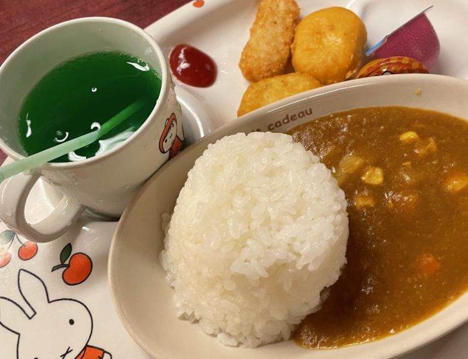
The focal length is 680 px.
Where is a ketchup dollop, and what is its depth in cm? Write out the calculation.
Position in the image: (192, 66)
Edge pixels: (171, 51), (214, 81)
Apparent size = √((214 - 171)² + (81 - 51)²) = 52 px
Physical size ≈ 2.8 cm
Distance from the camera = focal length × physical size / apparent size = 680 × 2.8 / 52 = 36.6 cm
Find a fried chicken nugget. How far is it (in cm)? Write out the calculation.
Position in the image: (275, 90)
Edge pixels: (240, 102), (313, 77)
Apparent size = √((313 - 240)² + (102 - 77)²) = 77 px
Physical size ≈ 3.9 cm
Distance from the camera = focal length × physical size / apparent size = 680 × 3.9 / 77 = 34.4 cm
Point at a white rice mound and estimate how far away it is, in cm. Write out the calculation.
Position in the image: (254, 239)
Edge pixels: (226, 343), (284, 134)
Apparent size = √((284 - 226)² + (343 - 134)²) = 217 px
Physical size ≈ 9.2 cm
Distance from the camera = focal length × physical size / apparent size = 680 × 9.2 / 217 = 28.8 cm
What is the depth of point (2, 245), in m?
0.326
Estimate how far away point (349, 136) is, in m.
0.313
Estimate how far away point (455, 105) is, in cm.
30.5
